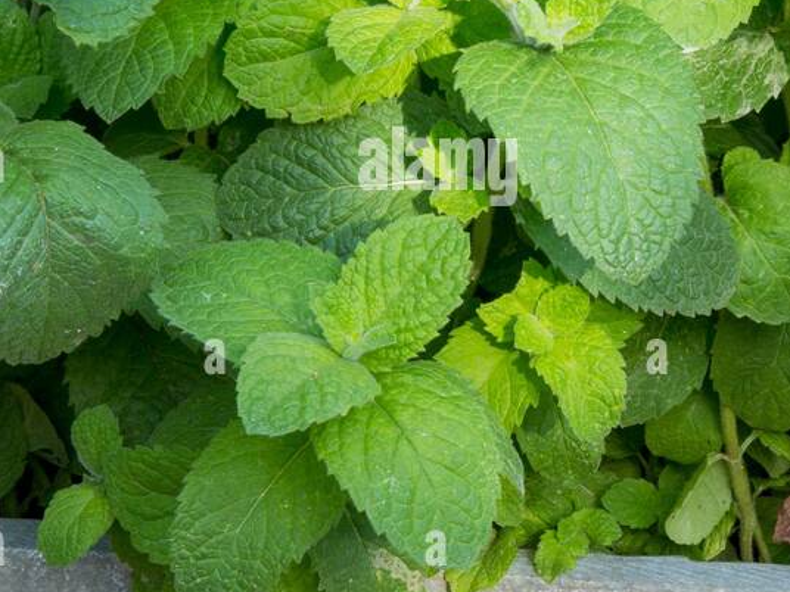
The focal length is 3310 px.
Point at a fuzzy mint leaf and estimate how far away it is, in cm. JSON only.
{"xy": [599, 137], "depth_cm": 78.4}
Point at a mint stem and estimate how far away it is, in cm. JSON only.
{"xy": [742, 486], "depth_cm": 88.9}
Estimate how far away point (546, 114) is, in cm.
78.5
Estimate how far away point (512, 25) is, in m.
0.819
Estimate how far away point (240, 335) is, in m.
0.790
